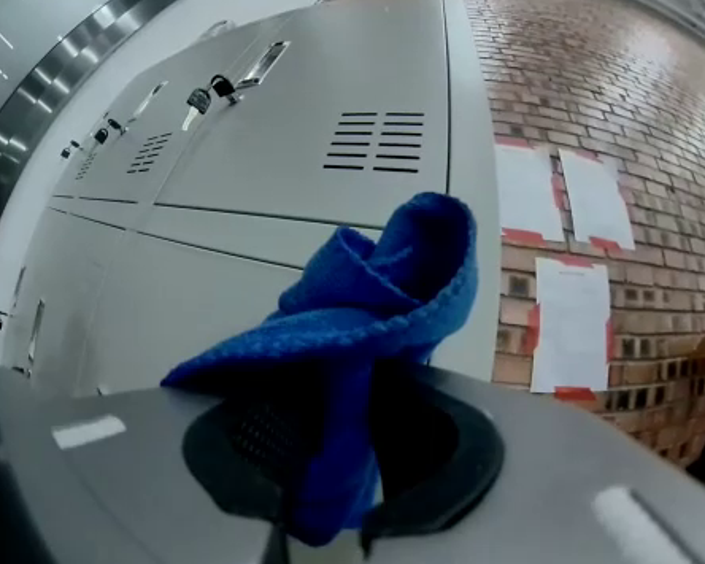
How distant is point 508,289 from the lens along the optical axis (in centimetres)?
50.5

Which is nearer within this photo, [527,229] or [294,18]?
[294,18]

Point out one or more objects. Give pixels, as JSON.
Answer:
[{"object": "blue cloth", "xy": [375, 307]}]

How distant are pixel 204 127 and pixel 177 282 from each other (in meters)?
0.181

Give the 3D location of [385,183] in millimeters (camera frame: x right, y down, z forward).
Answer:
(21, -61, 141)

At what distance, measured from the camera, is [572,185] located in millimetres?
509

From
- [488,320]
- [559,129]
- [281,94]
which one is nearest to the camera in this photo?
[488,320]

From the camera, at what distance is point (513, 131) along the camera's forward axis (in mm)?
584

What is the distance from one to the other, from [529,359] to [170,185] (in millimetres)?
690

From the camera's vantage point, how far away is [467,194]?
0.128 meters

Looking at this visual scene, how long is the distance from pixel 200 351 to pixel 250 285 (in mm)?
55

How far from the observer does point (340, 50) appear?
0.643ft

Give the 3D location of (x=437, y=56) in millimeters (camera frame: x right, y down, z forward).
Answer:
(86, -217, 164)

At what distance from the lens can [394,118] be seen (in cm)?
15.3

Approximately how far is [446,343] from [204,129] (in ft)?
0.987

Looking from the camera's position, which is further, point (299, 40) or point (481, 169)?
point (299, 40)

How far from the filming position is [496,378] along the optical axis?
0.477 metres

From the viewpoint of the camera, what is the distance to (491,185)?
0.126m
